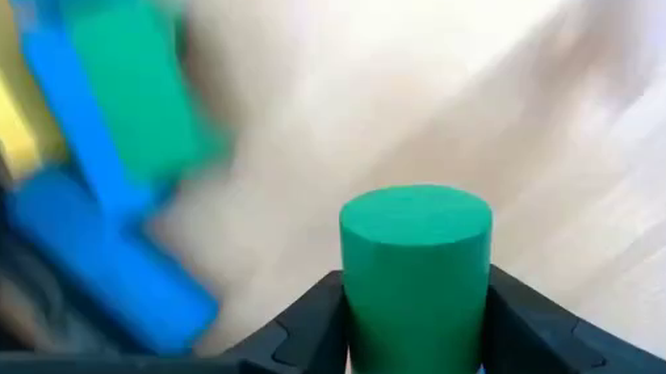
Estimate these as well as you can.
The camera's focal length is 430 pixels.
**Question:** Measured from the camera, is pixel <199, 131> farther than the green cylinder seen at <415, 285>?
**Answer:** Yes.

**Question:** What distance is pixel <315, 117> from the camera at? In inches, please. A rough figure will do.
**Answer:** 7 inches.

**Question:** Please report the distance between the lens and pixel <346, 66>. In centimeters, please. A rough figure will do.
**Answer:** 17 centimeters.

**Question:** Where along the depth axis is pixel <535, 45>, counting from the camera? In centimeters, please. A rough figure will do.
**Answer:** 16 centimeters.

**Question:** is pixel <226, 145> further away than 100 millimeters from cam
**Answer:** Yes.

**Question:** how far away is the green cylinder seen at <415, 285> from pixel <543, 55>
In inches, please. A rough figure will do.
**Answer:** 5 inches.

